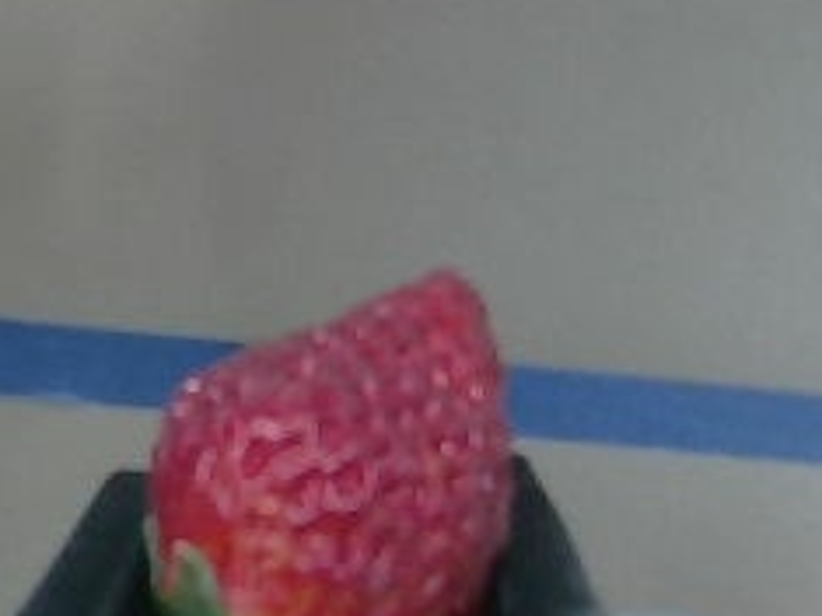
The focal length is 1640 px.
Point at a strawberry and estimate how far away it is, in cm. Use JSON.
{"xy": [327, 523], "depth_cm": 12.8}
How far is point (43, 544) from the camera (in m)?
0.201
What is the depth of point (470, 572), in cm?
13.4
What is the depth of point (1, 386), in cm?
19.4
